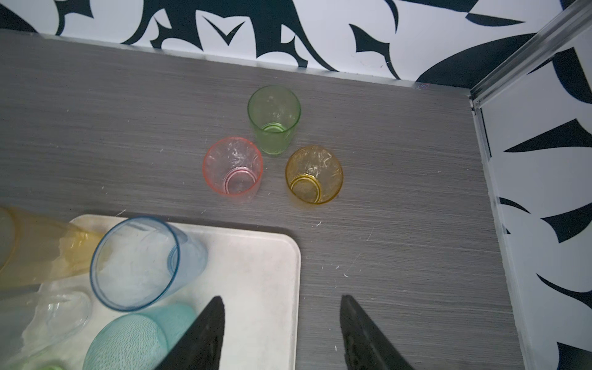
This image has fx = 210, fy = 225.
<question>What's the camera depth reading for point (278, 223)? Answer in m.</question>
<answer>about 0.362 m</answer>
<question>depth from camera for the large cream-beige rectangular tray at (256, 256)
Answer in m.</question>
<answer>about 0.343 m</answer>
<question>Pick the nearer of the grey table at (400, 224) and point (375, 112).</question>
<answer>the grey table at (400, 224)</answer>
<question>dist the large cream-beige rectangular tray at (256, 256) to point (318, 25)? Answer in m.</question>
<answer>about 0.428 m</answer>
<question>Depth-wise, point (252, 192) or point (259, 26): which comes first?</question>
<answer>point (252, 192)</answer>
